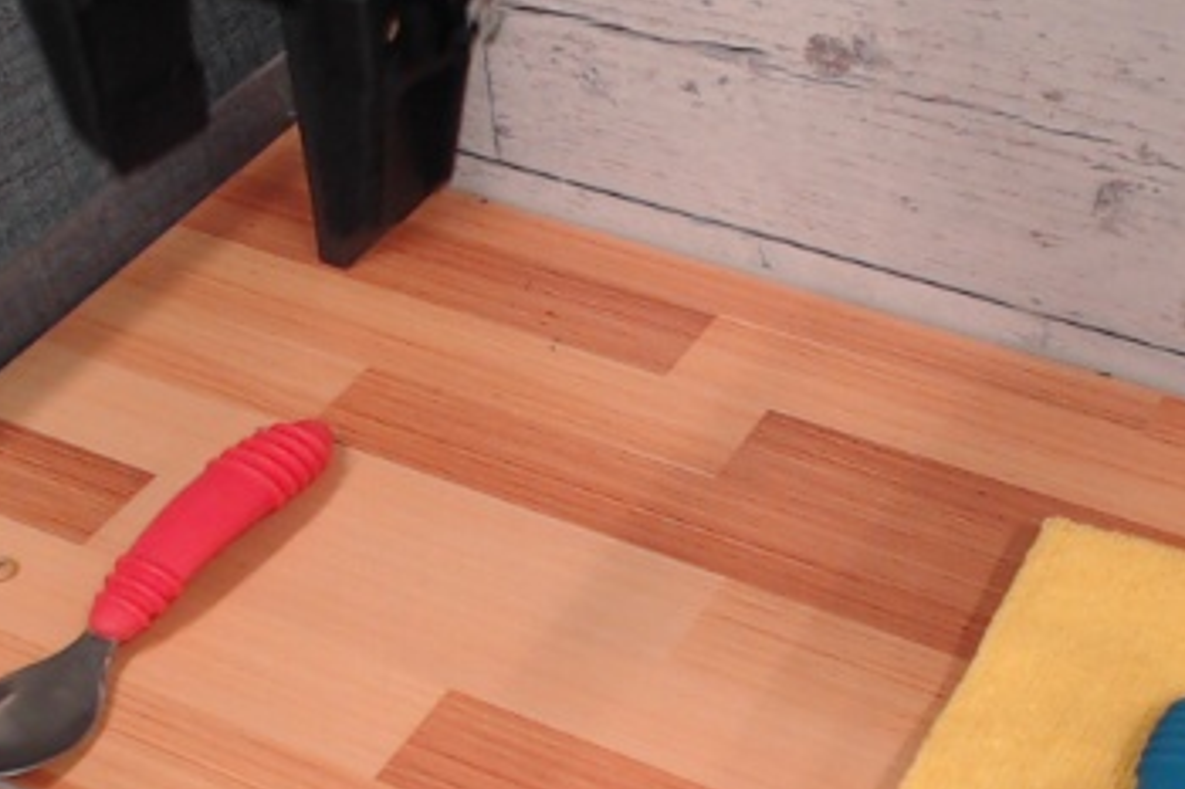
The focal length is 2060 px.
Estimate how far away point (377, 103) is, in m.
0.335
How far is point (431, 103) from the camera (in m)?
0.360
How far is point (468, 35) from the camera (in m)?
0.331
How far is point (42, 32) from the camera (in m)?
0.362
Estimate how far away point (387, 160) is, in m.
0.344
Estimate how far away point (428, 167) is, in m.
0.368
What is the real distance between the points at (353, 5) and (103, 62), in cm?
6.9
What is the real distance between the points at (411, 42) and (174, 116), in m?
0.076
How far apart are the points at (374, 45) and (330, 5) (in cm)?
0.9
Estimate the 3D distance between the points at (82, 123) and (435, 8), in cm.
8.4
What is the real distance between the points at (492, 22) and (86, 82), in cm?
8.2
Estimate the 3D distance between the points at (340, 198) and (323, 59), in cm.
2.7
